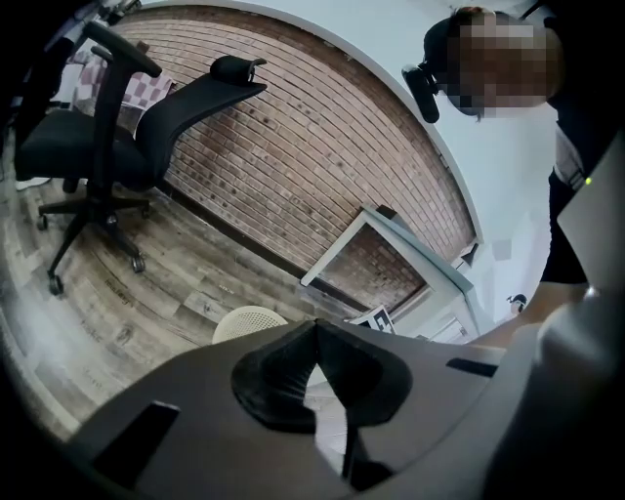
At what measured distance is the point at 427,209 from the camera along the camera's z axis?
955 millimetres

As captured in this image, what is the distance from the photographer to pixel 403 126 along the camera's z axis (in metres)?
0.687

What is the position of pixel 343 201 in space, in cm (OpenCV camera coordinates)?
(18.8, -29.9, 91.2)

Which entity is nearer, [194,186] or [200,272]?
[200,272]

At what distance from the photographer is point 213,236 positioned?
0.869 meters

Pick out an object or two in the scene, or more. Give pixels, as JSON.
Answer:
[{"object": "bin", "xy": [248, 319]}]

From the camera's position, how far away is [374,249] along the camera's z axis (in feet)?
3.590

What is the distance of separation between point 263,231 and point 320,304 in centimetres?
69.4

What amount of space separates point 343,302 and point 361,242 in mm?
613

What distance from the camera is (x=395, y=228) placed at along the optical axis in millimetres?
558

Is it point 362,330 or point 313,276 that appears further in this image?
point 313,276

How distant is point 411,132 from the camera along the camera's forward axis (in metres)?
0.701

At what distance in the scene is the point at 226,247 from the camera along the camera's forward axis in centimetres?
88.4

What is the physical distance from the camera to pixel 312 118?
0.673 meters

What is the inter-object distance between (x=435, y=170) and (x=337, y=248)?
93.4cm

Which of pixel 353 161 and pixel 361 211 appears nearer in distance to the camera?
pixel 353 161

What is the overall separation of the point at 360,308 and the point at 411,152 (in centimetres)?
139.0

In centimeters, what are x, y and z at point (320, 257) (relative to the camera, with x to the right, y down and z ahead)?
(5.1, 6.8, 109.7)
